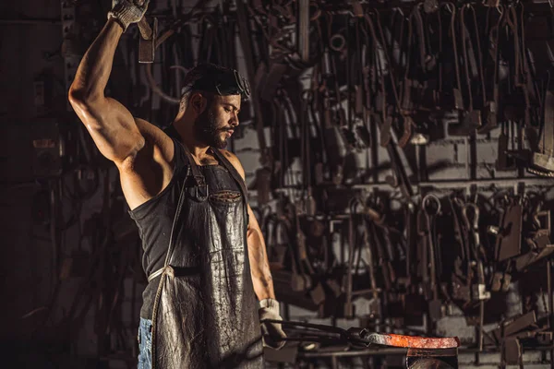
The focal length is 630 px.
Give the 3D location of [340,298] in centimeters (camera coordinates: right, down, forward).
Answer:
(47, 85, 468)

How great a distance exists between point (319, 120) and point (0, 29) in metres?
2.56

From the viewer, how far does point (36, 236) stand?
4.82m

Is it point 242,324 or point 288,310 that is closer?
point 242,324

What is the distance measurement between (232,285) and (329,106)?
7.42 feet

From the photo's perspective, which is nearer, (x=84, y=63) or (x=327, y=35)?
(x=84, y=63)

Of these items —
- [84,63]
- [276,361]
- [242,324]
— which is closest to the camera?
[84,63]

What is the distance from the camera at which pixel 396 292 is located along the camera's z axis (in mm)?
4574

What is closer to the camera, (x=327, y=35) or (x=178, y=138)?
(x=178, y=138)

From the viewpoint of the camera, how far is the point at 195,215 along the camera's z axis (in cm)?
263

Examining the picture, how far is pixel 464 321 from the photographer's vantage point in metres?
4.62

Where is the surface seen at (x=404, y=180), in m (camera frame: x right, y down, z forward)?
(0.92, -0.03, 4.52)

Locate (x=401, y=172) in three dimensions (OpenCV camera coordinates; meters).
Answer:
(0.90, -0.09, 4.53)

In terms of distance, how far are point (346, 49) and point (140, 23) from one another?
244 centimetres

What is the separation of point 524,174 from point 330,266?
5.25 feet

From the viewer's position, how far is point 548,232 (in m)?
4.41

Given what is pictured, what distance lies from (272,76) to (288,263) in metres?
1.38

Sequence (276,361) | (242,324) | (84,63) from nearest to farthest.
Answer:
1. (84,63)
2. (242,324)
3. (276,361)

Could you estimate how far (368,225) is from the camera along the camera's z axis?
4598 millimetres

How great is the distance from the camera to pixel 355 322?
184 inches

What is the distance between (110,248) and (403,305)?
7.17 feet

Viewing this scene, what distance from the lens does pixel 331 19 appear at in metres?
4.64

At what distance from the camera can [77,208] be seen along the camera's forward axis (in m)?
4.78
